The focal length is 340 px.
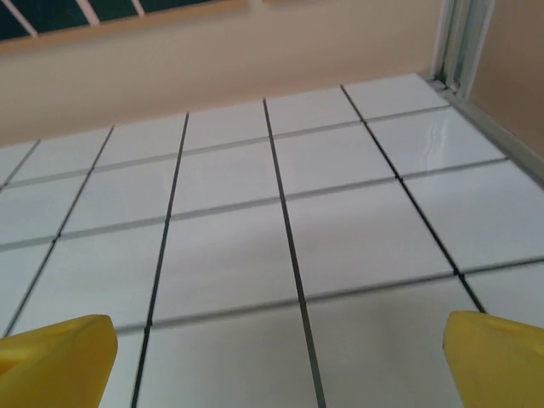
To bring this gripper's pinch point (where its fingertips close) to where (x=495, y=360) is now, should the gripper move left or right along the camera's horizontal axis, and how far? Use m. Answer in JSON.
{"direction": "right", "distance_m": 0.047}

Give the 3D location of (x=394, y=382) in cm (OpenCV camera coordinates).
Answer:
(6.3, 8.9, 16.9)

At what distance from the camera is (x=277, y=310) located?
8.24 inches

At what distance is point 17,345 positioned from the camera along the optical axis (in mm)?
73

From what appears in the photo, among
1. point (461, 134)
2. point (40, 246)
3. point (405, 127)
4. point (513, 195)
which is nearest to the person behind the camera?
point (513, 195)

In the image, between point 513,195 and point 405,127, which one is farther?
point 405,127

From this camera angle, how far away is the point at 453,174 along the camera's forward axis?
277mm

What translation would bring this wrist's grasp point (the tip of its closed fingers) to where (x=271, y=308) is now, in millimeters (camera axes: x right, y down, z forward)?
(-2, 29, 118)

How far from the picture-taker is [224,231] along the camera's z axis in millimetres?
267

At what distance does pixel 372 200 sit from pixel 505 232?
92 millimetres

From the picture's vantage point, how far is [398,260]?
22.3 cm

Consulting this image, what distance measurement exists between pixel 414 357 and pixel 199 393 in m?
0.12

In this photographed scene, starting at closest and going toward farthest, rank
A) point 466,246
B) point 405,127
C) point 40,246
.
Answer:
point 466,246
point 40,246
point 405,127

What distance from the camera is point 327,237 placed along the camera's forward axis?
9.73 inches

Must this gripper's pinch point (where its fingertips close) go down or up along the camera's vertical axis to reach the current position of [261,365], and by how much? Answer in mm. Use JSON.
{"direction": "down", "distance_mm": 53}

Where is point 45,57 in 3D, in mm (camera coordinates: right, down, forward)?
(-274, -181, 402)

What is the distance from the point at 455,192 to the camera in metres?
0.26

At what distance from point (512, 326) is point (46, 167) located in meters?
0.45

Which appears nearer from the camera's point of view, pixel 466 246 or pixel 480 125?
pixel 466 246

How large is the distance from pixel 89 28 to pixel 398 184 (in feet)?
1.26

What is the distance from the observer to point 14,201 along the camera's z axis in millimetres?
341

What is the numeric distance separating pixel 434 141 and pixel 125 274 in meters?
0.29

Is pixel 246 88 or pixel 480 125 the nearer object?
pixel 480 125

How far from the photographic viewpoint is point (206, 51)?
41.8 cm

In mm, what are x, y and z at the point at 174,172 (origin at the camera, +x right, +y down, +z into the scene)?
(-98, -36, 340)

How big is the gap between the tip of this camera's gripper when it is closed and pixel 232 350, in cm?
11.5

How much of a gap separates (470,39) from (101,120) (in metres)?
0.49
